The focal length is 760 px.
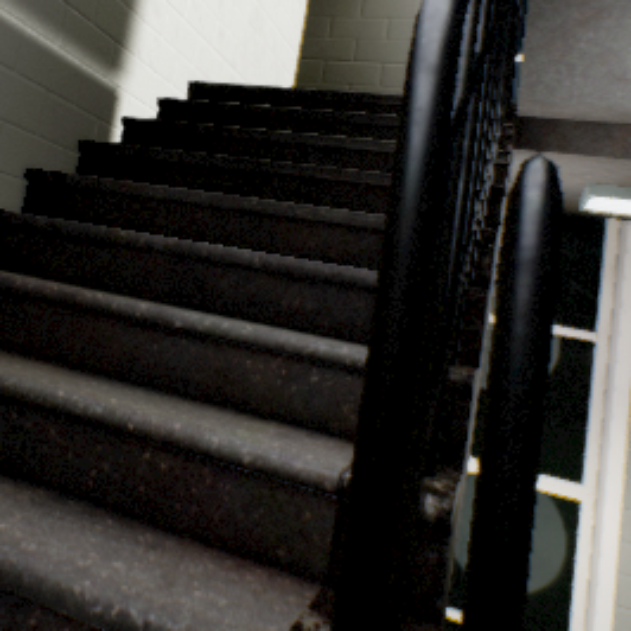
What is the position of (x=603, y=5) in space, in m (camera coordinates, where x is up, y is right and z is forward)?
(1.11, 1.00, 2.78)

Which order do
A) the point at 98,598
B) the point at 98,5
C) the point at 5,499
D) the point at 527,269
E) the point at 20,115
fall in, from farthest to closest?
the point at 98,5 → the point at 20,115 → the point at 5,499 → the point at 98,598 → the point at 527,269

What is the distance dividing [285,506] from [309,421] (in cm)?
32

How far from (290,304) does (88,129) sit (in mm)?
1343

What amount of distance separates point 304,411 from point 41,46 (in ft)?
5.23

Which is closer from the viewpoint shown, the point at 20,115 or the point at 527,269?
the point at 527,269

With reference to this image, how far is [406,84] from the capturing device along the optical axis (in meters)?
0.79

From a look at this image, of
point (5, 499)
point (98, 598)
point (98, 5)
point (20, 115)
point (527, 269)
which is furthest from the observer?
point (98, 5)

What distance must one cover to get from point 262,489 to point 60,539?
34 cm

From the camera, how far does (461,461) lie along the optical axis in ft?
5.20

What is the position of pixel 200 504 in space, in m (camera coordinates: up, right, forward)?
(-0.31, -0.21, 1.37)

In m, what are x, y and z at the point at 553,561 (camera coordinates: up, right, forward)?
(-1.33, 1.29, 5.22)

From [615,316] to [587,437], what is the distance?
73 centimetres

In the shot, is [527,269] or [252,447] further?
[252,447]

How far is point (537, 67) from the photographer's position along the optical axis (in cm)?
308

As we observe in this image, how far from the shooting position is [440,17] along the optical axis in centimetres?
78

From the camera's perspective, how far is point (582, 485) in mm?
5165

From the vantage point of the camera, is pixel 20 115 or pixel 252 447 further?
pixel 20 115

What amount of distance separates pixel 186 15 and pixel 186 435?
2693mm

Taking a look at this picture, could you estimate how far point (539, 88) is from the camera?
317 cm

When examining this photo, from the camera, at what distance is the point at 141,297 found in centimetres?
205

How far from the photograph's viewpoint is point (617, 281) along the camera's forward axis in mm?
5036

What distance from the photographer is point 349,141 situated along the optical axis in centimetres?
282
